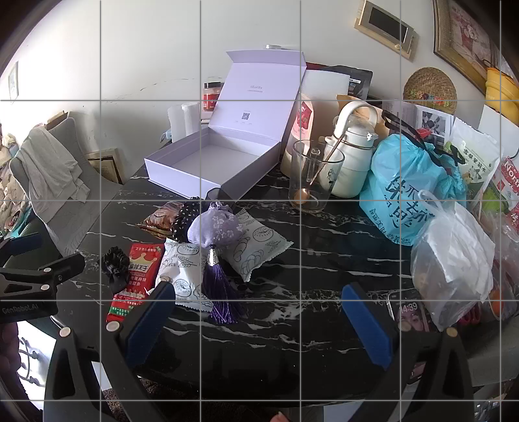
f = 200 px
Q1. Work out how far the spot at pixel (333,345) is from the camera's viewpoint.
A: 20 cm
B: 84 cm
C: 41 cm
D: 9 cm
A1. A

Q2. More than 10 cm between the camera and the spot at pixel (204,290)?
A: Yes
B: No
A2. A

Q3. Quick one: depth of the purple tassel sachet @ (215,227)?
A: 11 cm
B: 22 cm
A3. B

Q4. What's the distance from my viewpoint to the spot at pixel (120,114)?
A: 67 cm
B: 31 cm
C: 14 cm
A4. A

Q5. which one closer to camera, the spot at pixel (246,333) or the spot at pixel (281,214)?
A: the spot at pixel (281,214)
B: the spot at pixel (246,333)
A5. B

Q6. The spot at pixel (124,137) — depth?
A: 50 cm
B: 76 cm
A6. B

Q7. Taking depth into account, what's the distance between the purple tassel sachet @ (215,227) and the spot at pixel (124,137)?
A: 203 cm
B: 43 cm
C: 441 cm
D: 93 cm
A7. D

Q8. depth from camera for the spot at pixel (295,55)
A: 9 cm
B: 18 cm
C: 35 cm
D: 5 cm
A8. C

